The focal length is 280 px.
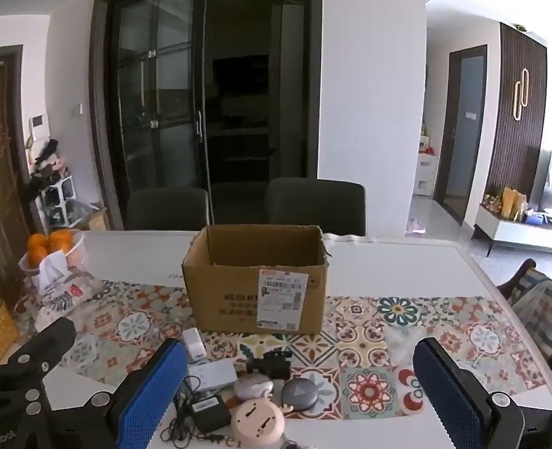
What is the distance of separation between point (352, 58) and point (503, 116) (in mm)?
1808

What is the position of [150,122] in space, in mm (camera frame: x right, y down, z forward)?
(-874, -729, 1706)

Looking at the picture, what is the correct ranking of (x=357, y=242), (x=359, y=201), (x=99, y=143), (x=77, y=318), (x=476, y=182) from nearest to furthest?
(x=77, y=318)
(x=357, y=242)
(x=359, y=201)
(x=99, y=143)
(x=476, y=182)

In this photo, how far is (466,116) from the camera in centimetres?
285.2

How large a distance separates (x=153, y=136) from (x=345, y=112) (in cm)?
127.0

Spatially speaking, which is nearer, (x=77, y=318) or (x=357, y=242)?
(x=77, y=318)

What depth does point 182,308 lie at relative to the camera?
554 mm

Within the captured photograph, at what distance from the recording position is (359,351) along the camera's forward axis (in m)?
0.43

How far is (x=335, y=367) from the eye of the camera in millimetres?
408

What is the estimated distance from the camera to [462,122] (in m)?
2.94

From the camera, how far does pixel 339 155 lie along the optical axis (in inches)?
61.13

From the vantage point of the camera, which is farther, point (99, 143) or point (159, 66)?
point (99, 143)

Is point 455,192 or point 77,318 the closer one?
point 77,318

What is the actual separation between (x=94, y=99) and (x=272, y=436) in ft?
7.05

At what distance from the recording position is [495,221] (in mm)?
1959

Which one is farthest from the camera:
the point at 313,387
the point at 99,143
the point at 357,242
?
the point at 99,143

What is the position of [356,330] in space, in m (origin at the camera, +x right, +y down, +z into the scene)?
(0.151, 0.199, 0.483)

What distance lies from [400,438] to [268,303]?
0.992ft

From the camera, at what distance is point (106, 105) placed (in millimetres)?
1627

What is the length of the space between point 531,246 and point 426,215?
52.34 inches

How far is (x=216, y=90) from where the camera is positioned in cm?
245.5

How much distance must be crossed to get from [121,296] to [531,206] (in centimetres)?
350.3

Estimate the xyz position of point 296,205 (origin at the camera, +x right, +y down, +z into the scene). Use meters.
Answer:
(0.076, -0.068, 1.011)
